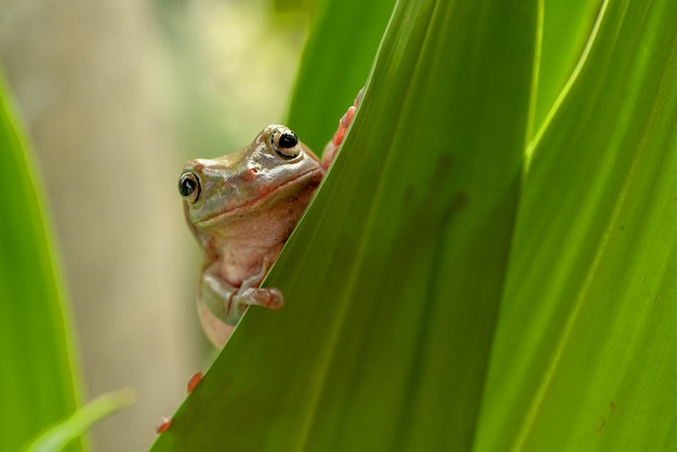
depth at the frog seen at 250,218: 20 cm.
